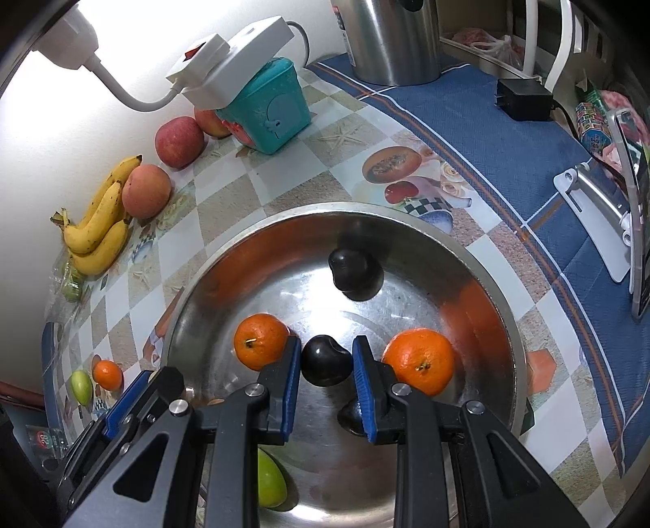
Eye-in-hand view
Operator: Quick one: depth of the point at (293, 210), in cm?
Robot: 15.9 cm
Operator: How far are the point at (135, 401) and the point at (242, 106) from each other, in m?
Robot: 0.230 m
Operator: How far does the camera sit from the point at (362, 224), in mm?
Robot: 147 mm
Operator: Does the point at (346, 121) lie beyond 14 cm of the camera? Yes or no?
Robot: yes
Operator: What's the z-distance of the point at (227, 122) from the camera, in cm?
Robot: 20.7 cm
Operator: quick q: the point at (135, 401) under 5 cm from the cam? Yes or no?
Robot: no
